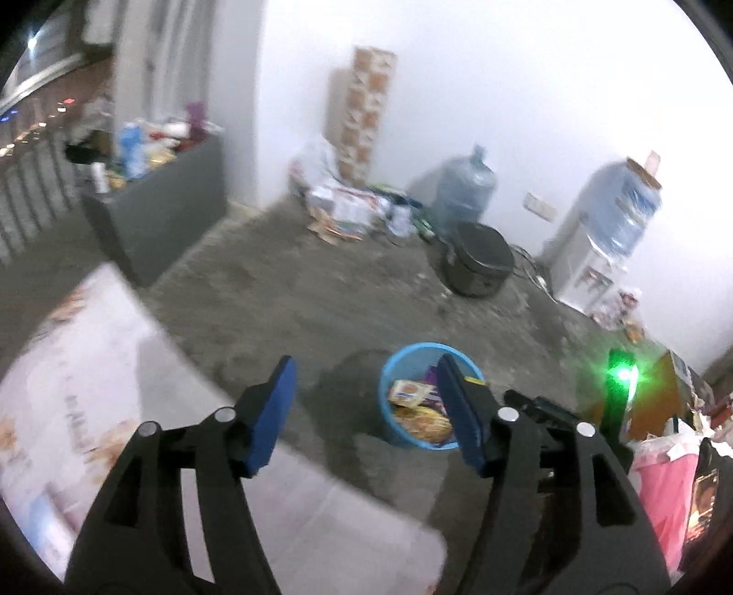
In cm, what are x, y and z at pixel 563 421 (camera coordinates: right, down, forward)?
(18.6, 12.3, 19.9)

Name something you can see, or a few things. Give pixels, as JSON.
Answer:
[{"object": "pale printed sheet", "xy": [92, 389]}, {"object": "translucent water jug", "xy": [465, 192]}, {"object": "green light", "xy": [621, 373]}]

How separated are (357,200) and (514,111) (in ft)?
2.802

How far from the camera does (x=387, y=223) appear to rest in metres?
1.239

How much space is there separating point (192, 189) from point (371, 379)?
94.2cm

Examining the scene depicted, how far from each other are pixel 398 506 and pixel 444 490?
13.2 centimetres

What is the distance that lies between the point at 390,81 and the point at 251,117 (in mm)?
676

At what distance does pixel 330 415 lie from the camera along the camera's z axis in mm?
699

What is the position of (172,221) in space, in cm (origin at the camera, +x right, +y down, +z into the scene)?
(-72.8, -26.5, 84.4)

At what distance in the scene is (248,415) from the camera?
0.081 m

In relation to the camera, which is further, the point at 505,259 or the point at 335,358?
the point at 505,259

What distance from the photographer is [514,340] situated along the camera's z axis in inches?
38.12

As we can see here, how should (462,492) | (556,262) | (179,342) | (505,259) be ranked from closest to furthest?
(462,492) → (179,342) → (505,259) → (556,262)

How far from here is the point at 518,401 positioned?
0.268 m

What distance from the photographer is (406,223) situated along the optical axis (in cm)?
126.8

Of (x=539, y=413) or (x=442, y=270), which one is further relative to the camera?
(x=442, y=270)

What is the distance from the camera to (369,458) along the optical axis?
63.5 centimetres

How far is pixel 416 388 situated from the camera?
0.644m
